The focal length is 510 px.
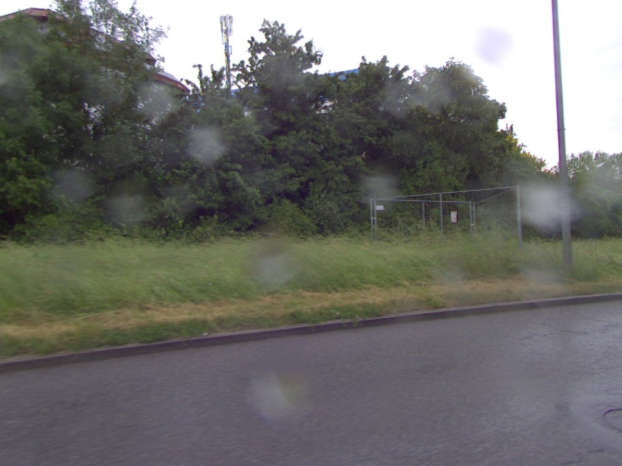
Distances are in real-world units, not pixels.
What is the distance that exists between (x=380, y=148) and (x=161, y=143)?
12813 millimetres

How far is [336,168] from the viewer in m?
24.5

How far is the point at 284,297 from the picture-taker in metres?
7.04

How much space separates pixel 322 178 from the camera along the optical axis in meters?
23.6

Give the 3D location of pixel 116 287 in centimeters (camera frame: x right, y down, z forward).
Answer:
(-247, 66, 628)

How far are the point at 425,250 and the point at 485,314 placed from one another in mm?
2654

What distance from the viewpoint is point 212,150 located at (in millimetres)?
19359

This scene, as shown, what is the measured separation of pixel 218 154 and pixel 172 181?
229 cm

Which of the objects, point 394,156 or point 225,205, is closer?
point 225,205

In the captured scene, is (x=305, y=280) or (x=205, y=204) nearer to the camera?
(x=305, y=280)

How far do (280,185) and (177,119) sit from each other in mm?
6852

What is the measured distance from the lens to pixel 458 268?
994 centimetres

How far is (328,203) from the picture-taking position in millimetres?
22986

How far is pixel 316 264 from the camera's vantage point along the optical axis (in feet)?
27.7

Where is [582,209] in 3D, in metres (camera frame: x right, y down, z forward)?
(19.68, -1.68, 38.71)

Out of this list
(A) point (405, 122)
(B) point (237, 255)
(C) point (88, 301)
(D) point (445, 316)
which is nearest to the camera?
(C) point (88, 301)

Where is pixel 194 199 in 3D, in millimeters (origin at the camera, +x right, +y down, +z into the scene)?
(-4491, -1246, 19140)

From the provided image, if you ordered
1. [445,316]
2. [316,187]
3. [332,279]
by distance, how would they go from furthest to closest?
[316,187]
[332,279]
[445,316]

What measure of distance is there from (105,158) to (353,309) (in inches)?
613

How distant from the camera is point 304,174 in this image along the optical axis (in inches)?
922

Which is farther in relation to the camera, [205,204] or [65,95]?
[205,204]

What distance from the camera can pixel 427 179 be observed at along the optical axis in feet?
85.1

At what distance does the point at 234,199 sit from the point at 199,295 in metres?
13.9
